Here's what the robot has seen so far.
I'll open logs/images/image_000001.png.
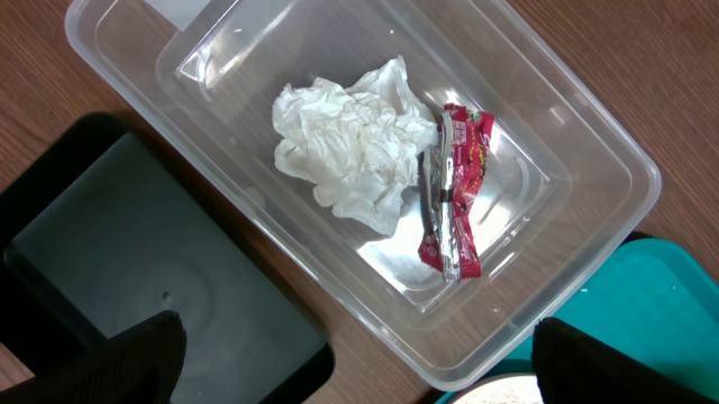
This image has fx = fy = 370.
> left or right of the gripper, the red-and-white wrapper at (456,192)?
right
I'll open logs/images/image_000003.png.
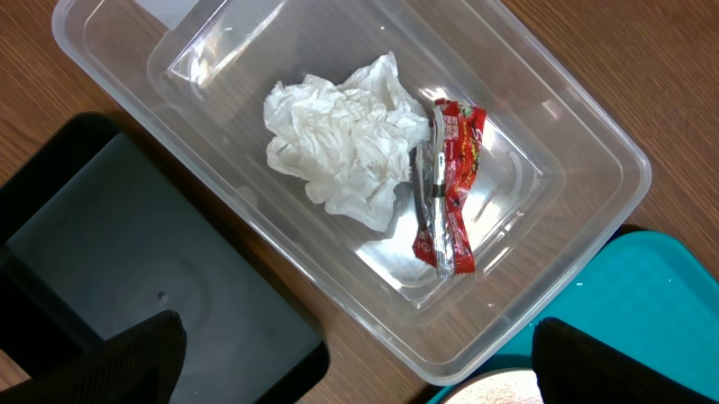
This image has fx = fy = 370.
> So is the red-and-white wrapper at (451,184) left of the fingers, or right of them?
right
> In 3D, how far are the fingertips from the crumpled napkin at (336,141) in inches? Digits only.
7.3
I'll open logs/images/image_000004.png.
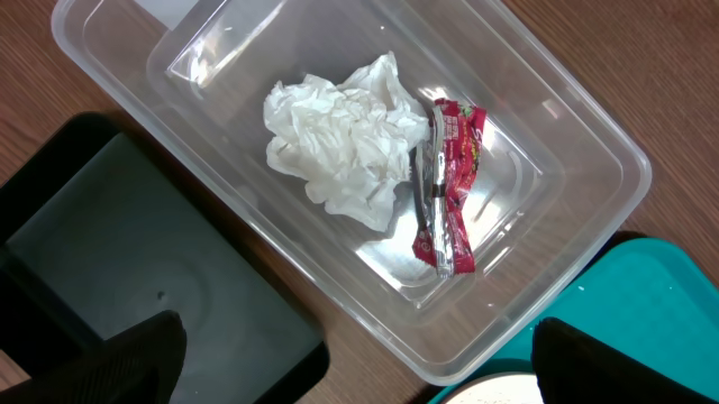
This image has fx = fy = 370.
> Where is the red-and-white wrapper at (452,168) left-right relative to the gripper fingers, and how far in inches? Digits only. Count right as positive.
+2.7
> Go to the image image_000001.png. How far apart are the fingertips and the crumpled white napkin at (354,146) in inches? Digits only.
7.3
